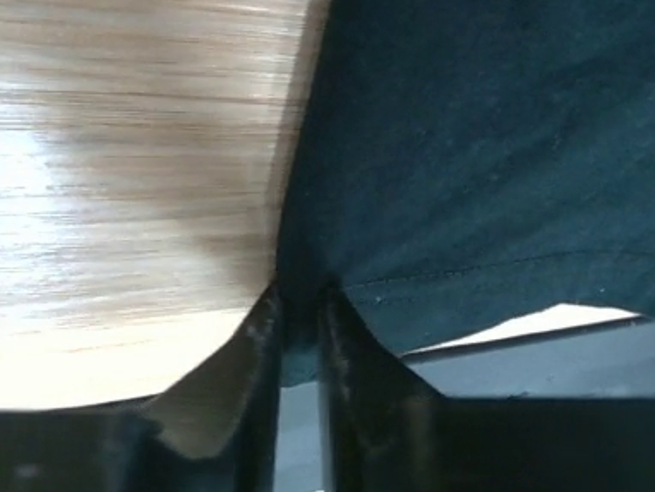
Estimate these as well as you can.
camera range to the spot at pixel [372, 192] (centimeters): 12.5
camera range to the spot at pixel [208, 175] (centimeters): 10.9
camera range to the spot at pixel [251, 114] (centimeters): 10.1
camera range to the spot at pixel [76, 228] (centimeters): 10.9
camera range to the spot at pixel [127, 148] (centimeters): 9.8
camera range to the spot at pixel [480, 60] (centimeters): 10.0
